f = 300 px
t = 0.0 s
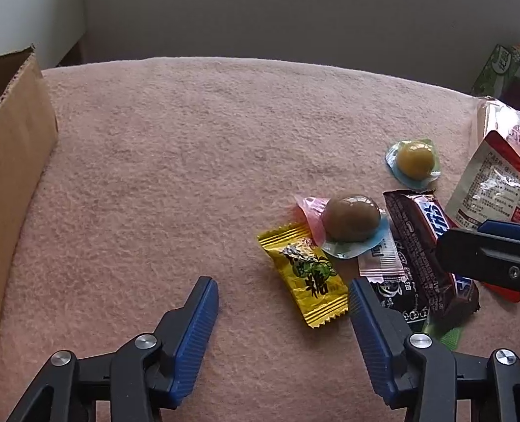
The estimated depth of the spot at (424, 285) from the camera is 0.125 metres.
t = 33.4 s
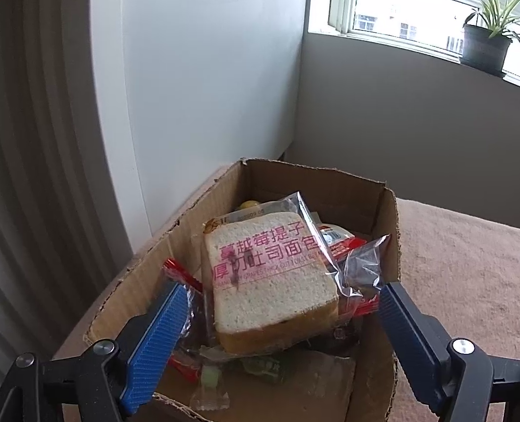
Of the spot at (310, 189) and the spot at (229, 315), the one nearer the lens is the spot at (229, 315).
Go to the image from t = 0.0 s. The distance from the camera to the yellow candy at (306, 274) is 0.125 metres.
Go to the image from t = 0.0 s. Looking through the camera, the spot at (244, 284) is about 0.129 metres away.
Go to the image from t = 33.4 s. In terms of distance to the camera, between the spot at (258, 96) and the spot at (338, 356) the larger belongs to the spot at (258, 96).
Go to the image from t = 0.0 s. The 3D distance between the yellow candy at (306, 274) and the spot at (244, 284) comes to 0.027 metres.
